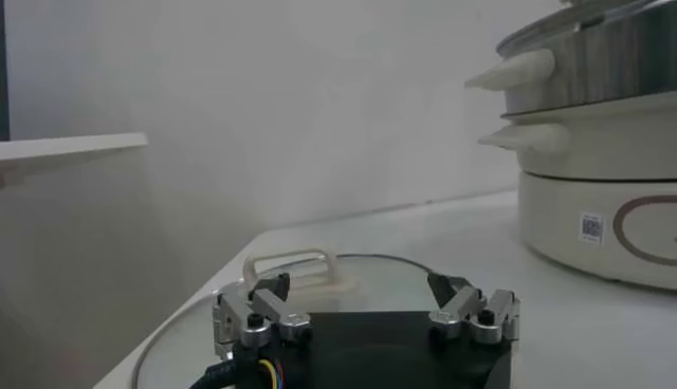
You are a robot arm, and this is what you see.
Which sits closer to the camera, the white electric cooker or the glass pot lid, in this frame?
The white electric cooker
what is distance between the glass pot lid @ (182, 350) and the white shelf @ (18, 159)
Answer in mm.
Roughly 261 mm
